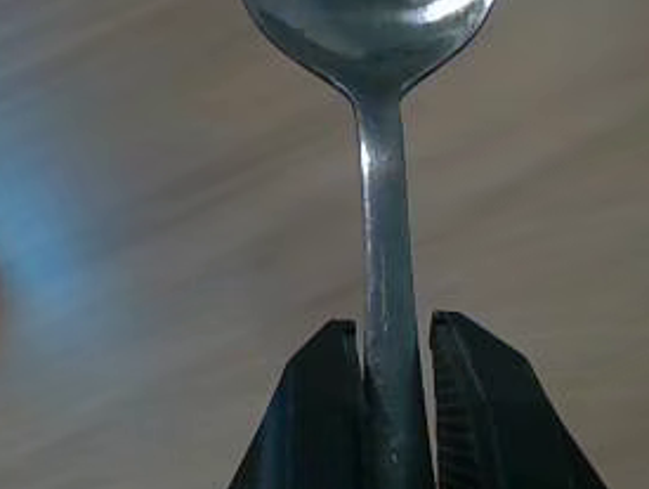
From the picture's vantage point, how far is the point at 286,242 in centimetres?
27.9

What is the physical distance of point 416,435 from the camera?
91 millimetres

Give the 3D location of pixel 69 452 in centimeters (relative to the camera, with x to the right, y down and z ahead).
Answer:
(-6.1, 4.9, 22.5)

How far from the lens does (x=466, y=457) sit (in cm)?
8.0

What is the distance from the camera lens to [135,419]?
229 millimetres

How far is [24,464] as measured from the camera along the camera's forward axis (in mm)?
226

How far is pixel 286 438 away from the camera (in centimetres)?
8.0

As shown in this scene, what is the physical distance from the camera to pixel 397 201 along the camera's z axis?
0.12 m

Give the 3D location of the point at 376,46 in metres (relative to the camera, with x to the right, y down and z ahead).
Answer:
(0.007, -0.027, 0.131)

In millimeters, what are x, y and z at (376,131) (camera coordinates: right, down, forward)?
(7, -15, 125)

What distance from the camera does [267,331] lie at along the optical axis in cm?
24.4

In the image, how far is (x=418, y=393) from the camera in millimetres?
95
